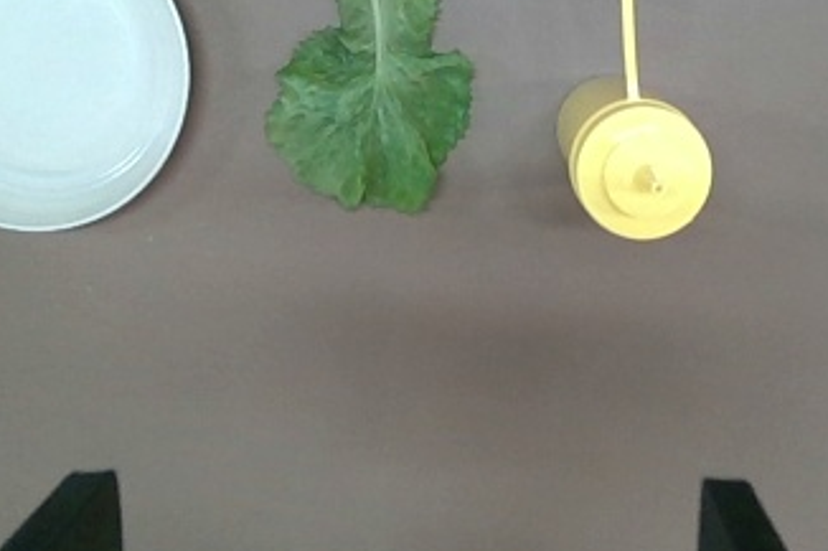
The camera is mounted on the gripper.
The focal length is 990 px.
Were the yellow squeeze bottle at x=638, y=161 exchanged with an item placed at the very middle of the picture, in which direction, right or left, would the item be carried? Right.
Moving sideways at a steady speed, the yellow squeeze bottle at x=638, y=161 would exit the picture quickest by heading which way, left or right? Right.
